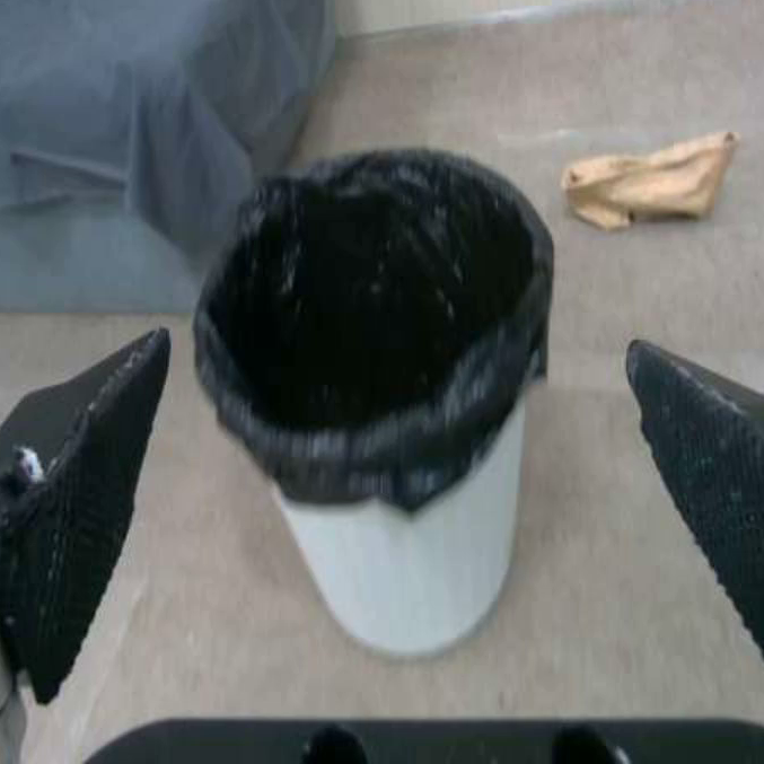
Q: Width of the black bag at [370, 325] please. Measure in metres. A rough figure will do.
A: The breadth of the black bag at [370, 325] is about 0.23 m.
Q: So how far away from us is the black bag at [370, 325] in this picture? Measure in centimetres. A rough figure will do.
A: The black bag at [370, 325] appears at a camera distance of 54 cm.
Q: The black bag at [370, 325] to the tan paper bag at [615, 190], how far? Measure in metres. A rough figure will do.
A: Measured point to point, the black bag at [370, 325] and the tan paper bag at [615, 190] are 0.41 m apart.
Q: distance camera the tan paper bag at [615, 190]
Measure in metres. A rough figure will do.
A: The z-distance from the camera to the tan paper bag at [615, 190] is 0.73 m.
